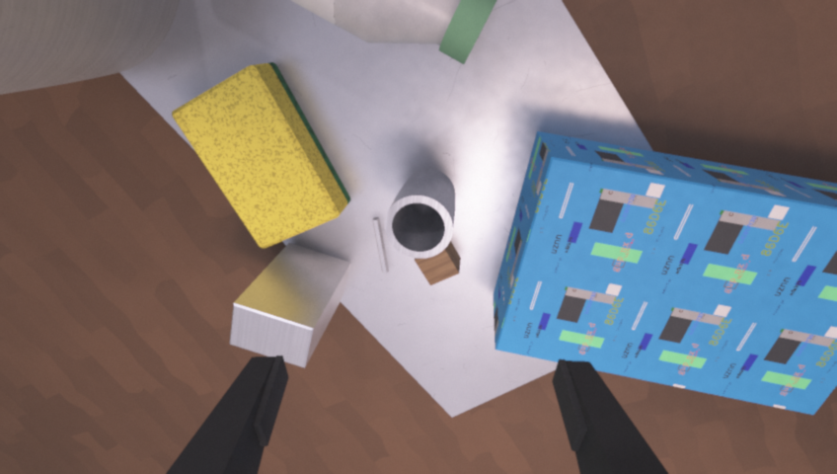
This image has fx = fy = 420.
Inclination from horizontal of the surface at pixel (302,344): 1 deg
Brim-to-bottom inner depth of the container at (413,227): 4.3 centimeters
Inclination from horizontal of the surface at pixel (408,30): 50 deg
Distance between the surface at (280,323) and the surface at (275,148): 9.1 centimeters
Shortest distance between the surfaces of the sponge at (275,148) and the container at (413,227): 3.2 centimeters
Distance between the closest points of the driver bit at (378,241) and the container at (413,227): 1.9 centimeters
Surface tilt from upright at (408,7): 60 deg
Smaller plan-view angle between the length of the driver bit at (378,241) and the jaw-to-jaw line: 82 deg
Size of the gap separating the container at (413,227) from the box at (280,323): 5.5 centimeters
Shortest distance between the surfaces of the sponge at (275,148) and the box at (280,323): 0.9 centimeters
